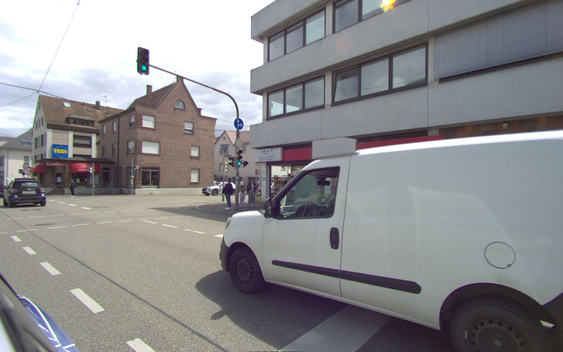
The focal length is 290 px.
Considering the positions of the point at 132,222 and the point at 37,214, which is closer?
the point at 132,222

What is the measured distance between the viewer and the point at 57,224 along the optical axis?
10332mm

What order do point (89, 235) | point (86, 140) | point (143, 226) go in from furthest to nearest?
point (86, 140)
point (143, 226)
point (89, 235)

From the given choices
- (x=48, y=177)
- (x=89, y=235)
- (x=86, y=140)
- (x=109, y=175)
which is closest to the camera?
(x=89, y=235)

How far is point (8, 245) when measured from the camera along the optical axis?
676 cm

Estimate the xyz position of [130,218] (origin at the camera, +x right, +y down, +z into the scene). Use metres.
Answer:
(-6.00, 1.74, 12.00)

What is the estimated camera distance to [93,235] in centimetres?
803

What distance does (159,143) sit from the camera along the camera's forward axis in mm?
34963

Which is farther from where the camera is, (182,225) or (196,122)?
(196,122)

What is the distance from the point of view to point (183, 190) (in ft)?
122

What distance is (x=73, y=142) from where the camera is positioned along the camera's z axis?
156 feet

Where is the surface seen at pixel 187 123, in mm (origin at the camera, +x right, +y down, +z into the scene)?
(-11598, -6494, 37739)

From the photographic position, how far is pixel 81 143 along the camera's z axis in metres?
48.4

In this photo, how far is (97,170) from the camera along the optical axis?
117 feet

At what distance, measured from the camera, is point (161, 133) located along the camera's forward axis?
1380 inches

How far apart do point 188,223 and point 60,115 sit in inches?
2012

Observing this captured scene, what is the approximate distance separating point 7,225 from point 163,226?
5506mm

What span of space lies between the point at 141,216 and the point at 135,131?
23.5m

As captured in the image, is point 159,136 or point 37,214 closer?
point 37,214

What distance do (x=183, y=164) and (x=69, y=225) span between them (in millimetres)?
27862

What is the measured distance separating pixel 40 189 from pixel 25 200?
35.8 inches

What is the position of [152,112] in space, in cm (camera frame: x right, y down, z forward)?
(-1458, -711, 3428)

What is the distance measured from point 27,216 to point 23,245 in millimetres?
7576
